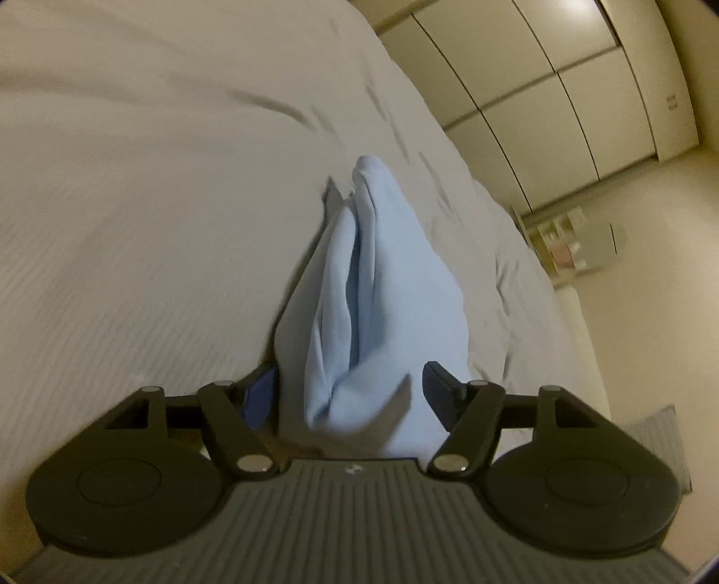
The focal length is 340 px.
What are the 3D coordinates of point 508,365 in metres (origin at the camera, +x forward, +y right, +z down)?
(0.637, 0.312, 0.146)

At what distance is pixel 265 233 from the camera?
18.8 cm

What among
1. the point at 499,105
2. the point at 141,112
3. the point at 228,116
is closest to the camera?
the point at 141,112

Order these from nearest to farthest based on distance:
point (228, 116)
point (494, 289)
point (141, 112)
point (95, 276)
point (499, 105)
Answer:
point (95, 276)
point (141, 112)
point (228, 116)
point (494, 289)
point (499, 105)

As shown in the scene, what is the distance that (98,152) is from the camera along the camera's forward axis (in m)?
0.106

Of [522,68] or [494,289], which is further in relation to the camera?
[522,68]

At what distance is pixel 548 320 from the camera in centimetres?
92.2

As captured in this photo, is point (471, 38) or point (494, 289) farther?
point (471, 38)

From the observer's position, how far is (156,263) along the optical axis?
122 mm

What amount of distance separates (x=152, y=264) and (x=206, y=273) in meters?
0.028

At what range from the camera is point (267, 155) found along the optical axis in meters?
0.217

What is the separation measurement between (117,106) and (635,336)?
1.902 metres

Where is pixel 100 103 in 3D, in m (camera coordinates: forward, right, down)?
(0.108, -0.127, -0.095)

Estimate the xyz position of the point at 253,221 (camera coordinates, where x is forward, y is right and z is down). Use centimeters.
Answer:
(18.2, -5.9, -4.1)

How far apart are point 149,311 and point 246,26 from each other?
0.325 meters

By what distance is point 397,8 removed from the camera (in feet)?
4.559

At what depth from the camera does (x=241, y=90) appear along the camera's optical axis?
212 millimetres

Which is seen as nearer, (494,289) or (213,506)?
(213,506)

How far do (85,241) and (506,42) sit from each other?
7.168 ft

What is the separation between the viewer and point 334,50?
0.433 metres

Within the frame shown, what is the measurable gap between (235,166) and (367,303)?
0.376 ft

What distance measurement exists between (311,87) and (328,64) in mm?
119

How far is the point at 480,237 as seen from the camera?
80.9cm
